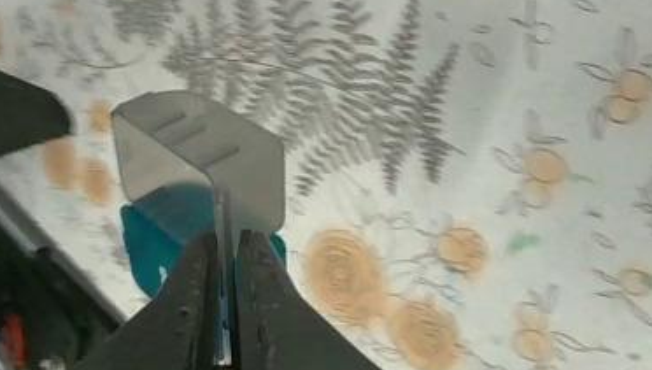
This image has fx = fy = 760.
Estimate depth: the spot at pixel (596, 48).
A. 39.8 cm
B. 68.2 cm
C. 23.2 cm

C

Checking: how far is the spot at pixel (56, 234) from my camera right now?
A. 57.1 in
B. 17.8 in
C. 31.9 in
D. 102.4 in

B

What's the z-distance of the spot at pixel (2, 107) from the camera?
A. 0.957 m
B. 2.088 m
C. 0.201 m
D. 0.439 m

C

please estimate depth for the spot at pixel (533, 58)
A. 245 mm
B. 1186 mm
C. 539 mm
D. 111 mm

A

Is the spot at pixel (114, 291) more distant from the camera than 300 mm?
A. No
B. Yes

B

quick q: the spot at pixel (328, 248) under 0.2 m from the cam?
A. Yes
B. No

B

